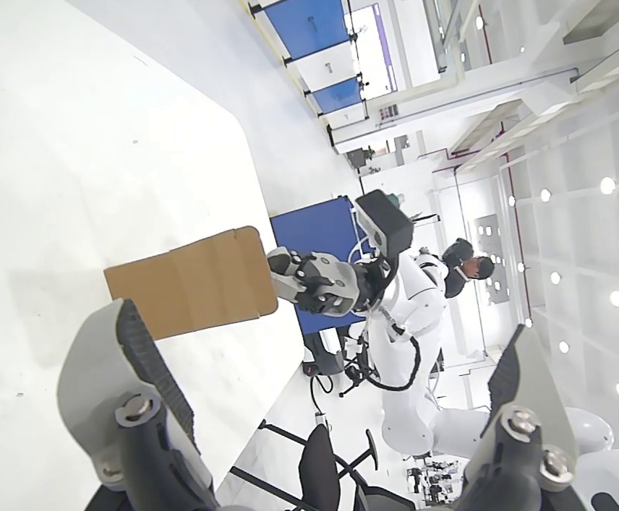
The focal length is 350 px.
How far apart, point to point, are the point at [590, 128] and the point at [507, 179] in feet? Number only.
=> 7.3
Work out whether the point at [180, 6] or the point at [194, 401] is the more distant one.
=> point at [180, 6]
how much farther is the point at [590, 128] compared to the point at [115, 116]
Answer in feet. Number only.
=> 13.7
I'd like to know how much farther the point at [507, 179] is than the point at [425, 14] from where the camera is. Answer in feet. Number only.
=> 4.0
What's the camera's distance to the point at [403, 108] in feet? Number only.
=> 19.5
